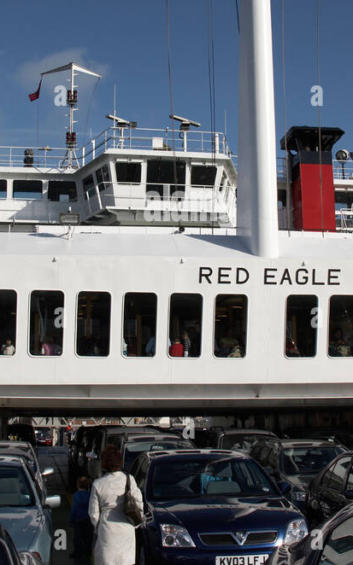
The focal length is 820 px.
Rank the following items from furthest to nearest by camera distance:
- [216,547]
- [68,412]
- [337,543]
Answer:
[68,412] > [216,547] > [337,543]

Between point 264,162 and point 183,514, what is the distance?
486 inches

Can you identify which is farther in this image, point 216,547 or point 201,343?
point 201,343

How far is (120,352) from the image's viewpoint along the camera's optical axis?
714 inches

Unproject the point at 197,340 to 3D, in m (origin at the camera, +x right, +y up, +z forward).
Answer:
(0.46, -1.29, 18.47)

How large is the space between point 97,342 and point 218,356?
272cm

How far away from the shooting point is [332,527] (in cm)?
462

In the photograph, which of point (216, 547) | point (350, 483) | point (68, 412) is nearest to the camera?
point (216, 547)

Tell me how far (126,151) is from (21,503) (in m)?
19.4

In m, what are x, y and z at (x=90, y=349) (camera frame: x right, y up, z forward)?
(-1.90, -1.47, 18.13)

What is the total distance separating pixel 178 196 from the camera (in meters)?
27.9

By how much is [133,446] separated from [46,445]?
3043cm

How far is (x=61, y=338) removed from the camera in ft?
59.1

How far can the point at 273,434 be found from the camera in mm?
16476

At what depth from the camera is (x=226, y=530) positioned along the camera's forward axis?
8.13 meters

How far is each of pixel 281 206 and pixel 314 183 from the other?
2992 mm

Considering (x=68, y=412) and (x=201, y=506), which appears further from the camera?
(x=68, y=412)

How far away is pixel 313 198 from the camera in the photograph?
28.0 metres

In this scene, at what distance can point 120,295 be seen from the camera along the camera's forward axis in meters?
18.0

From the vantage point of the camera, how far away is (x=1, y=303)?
58.7ft

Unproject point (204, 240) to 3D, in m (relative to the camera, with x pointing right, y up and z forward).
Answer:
(0.66, 0.99, 19.12)

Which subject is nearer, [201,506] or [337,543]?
[337,543]

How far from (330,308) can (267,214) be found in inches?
103
